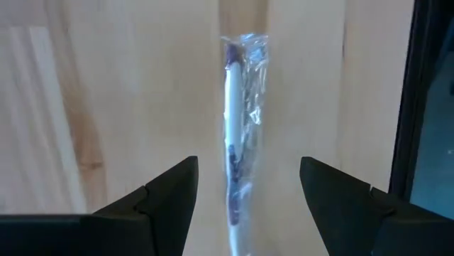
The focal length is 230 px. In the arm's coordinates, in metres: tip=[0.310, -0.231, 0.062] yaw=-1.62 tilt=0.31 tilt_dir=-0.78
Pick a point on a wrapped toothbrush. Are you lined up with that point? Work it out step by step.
Wrapped toothbrush: pixel (237, 150)
Where the gripper would land: (230, 151)
Error right in the image ~ 0.006 m
Error up in the image ~ 0.000 m
Image right, in the arm's axes = (cos(yaw), sin(yaw)) = (cos(-1.62), sin(-1.62)) = (-0.049, -0.999)
Image up, in the arm's axes = (-sin(yaw), cos(yaw)) = (0.999, -0.049)
Move = error right * image right + error up * image up = 0.006 * (-0.049, -0.999) + 0.000 * (0.999, -0.049) = (0.000, -0.006) m
Goal = tip + move = (0.310, -0.231) + (0.000, -0.006) = (0.310, -0.237) m
Distance to move = sqrt(0.000**2 + (-0.006)**2) = 0.006 m
Lined up (within 0.02 m)? 0.006 < 0.02, so yes
